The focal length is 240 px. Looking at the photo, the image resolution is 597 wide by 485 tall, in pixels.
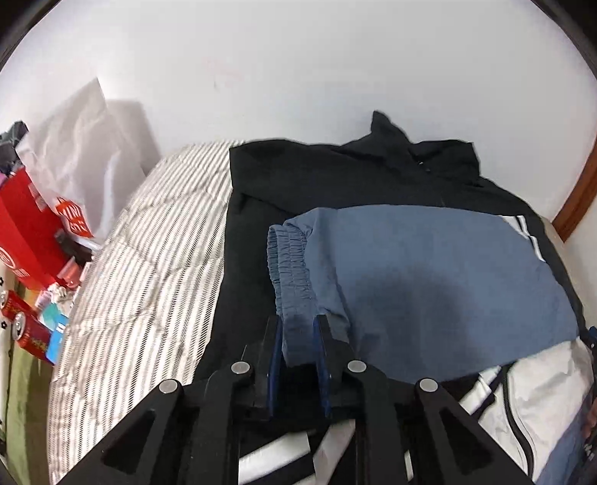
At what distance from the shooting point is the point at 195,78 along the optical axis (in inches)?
10.00

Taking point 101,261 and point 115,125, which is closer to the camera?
point 101,261

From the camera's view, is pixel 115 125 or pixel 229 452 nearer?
pixel 229 452

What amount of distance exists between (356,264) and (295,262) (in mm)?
42

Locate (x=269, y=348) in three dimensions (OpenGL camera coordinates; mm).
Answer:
(-12, -42, -87)

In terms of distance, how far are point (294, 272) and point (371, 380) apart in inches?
3.62

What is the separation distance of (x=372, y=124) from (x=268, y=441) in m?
0.366

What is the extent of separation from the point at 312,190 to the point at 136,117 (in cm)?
33.1

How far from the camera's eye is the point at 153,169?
10.87 inches

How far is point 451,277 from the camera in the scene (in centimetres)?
15.9

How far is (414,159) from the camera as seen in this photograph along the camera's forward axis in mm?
311

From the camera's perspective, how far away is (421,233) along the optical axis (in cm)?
18.0

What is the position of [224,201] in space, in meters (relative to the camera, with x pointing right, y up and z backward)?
(-0.077, 0.043, -0.235)

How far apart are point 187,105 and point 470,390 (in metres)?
0.467

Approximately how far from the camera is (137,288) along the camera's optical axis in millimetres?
160

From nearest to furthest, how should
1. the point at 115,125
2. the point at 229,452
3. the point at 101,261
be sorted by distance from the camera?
1. the point at 229,452
2. the point at 101,261
3. the point at 115,125

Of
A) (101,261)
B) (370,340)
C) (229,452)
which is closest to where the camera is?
(229,452)

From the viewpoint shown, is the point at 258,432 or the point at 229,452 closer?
the point at 229,452

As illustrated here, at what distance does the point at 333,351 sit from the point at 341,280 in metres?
0.070

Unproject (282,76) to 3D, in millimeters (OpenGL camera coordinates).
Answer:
(-21, 226, -262)

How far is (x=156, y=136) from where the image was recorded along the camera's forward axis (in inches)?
12.47

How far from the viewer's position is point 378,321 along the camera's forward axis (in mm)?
139

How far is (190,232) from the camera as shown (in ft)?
0.669
